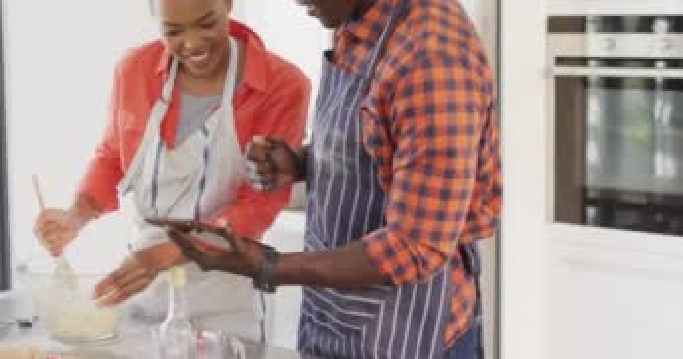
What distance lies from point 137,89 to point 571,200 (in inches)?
56.6

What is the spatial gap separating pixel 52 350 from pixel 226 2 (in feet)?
2.35

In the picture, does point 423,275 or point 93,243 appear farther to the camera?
point 93,243

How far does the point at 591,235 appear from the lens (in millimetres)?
3492

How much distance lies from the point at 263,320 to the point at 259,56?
0.49 metres

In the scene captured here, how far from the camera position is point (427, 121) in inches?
71.2

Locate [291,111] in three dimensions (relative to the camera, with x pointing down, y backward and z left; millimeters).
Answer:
(-126, -2481, 93)

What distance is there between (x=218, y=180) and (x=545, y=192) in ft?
4.41

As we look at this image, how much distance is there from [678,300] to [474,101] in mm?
1679

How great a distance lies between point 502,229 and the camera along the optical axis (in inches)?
141

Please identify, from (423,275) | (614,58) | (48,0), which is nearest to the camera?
(423,275)

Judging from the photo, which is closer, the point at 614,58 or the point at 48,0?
the point at 614,58

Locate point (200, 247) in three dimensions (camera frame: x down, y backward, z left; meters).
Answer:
(0.09, -1.82, 0.19)

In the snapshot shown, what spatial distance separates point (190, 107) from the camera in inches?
99.0

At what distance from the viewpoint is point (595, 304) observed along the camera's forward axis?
349 centimetres

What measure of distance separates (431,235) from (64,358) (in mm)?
586

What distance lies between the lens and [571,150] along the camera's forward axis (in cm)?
355

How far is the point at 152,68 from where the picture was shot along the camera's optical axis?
254 centimetres

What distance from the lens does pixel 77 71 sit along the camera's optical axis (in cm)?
443

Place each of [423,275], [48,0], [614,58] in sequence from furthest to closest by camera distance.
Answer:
[48,0] > [614,58] > [423,275]

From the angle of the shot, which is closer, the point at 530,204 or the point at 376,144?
the point at 376,144

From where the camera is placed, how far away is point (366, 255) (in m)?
1.82

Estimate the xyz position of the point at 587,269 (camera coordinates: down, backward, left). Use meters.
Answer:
(0.23, -3.51, -0.64)
